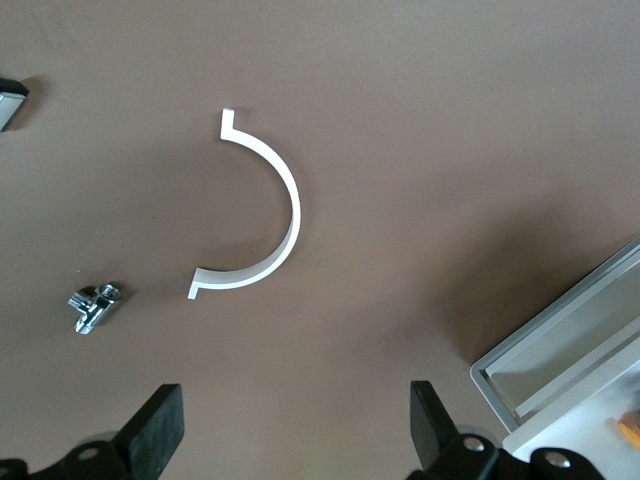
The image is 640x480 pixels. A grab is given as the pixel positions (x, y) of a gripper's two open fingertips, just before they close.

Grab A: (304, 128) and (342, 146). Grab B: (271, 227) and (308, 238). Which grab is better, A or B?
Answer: B

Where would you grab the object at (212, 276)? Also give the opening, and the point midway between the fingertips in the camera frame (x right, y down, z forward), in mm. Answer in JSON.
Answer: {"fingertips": [[278, 224], [306, 230]], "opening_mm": 30, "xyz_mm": [-31, -17, 398]}

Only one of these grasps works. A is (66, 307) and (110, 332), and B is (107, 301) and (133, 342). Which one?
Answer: A

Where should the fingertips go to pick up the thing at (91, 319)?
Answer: [[64, 287], [117, 318]]

